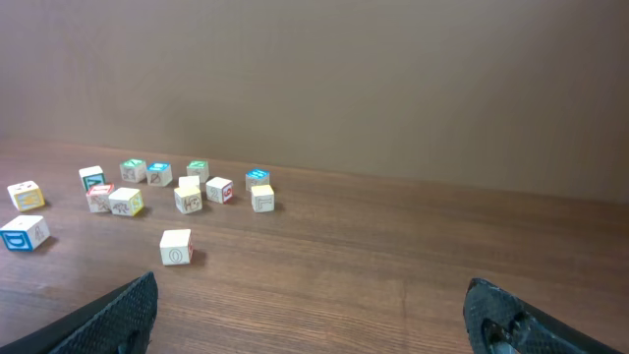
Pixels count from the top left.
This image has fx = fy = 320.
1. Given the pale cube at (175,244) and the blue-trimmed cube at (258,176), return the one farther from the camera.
blue-trimmed cube
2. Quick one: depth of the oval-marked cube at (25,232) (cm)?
37.0
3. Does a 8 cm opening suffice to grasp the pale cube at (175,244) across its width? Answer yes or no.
yes
